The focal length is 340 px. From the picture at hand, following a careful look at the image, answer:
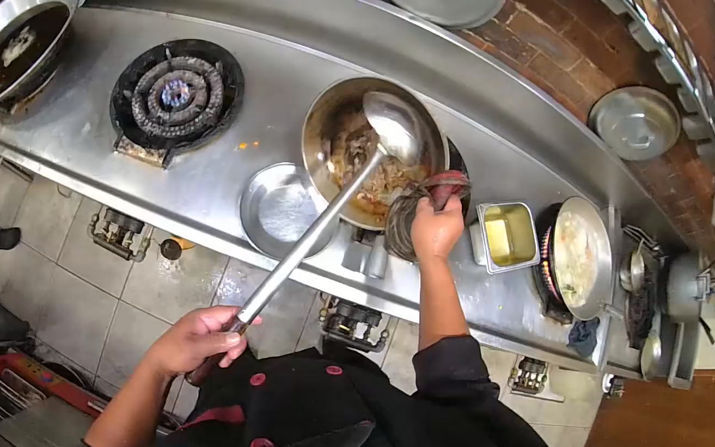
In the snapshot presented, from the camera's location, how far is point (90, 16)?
650 mm

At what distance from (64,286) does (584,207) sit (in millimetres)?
2104

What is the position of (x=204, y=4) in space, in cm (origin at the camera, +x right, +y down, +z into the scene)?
(-38.7, -61.7, 70.9)

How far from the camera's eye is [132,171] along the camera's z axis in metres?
0.613

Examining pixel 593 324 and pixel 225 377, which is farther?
pixel 593 324

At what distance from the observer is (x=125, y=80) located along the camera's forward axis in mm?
630

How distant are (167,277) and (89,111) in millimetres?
861

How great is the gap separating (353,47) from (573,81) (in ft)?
1.984

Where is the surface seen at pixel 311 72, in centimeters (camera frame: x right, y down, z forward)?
(-10.4, -38.1, 78.0)

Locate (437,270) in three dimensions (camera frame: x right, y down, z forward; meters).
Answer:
(0.121, 0.068, 0.489)

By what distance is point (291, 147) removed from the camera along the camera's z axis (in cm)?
71.8

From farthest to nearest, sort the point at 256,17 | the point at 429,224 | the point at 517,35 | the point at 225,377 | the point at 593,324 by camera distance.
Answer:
the point at 593,324, the point at 256,17, the point at 517,35, the point at 225,377, the point at 429,224

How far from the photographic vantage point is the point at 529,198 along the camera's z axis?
2.929 feet

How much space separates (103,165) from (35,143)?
0.246m

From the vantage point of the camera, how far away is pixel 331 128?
622 millimetres

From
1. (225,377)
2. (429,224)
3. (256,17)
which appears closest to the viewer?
(429,224)

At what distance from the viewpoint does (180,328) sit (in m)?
0.347

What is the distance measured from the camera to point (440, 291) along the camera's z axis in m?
0.474

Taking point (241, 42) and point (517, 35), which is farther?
point (241, 42)

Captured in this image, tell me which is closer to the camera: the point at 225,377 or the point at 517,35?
the point at 225,377

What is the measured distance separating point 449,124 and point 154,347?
0.798 m

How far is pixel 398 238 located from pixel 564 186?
0.766 meters

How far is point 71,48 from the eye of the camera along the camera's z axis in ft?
1.952
